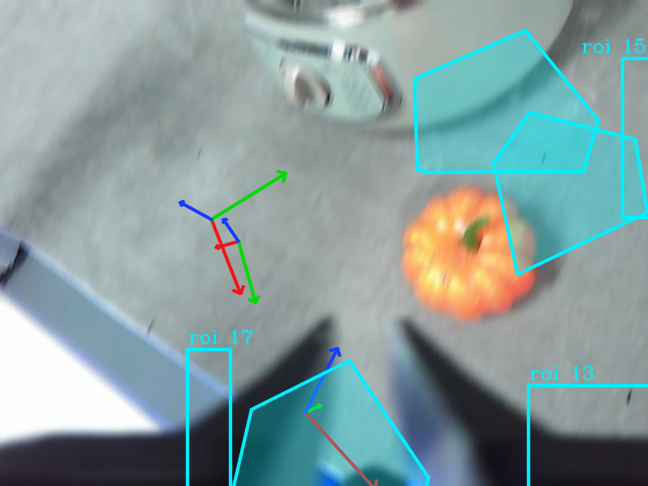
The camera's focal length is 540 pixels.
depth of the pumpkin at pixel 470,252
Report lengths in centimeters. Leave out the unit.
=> 32.8
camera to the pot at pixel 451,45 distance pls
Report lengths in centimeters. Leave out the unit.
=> 33.3
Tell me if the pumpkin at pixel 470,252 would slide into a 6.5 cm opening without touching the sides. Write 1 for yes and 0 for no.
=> 0
